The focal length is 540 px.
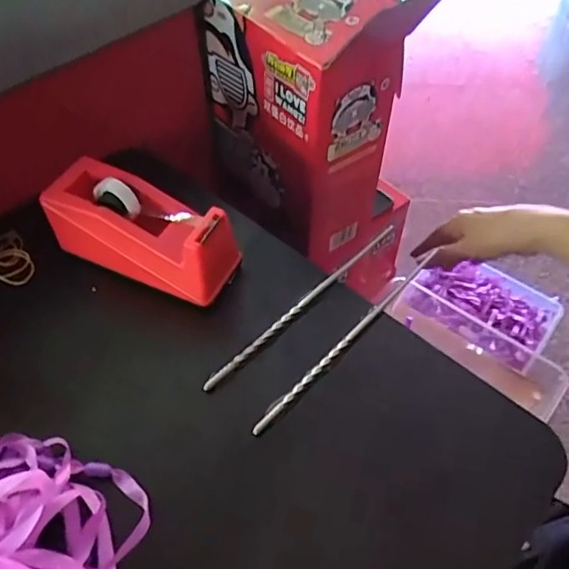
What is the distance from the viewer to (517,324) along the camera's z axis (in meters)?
1.21

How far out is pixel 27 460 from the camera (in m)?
0.34

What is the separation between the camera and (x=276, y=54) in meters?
0.51

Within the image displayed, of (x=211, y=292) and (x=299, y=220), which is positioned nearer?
(x=211, y=292)

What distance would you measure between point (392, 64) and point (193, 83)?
24.0 centimetres

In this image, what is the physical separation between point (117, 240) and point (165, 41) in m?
0.32

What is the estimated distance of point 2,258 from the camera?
1.578 feet

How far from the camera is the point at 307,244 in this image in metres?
0.67

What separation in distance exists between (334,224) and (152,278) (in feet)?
0.93

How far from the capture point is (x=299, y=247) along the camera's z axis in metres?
0.67

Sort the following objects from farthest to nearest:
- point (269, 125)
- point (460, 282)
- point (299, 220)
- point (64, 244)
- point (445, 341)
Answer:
point (460, 282) > point (445, 341) > point (299, 220) > point (269, 125) > point (64, 244)

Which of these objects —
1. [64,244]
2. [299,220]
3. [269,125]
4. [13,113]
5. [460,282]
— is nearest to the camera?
[64,244]

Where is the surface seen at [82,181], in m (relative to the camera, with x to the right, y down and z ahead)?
(-0.166, -0.084, 0.443)

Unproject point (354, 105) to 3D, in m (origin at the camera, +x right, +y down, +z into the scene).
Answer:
(0.066, -0.171, 0.516)

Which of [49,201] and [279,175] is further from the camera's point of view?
[279,175]

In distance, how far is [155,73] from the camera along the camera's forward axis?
2.196 feet

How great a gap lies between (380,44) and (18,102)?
0.50 metres

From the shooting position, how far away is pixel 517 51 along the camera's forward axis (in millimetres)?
2363

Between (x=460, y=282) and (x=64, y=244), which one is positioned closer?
(x=64, y=244)

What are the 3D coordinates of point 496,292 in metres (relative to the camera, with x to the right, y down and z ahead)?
(0.499, 0.019, 1.274)

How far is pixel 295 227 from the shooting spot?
0.65m

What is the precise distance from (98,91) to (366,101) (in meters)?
0.38

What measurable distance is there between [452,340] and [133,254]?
731 millimetres
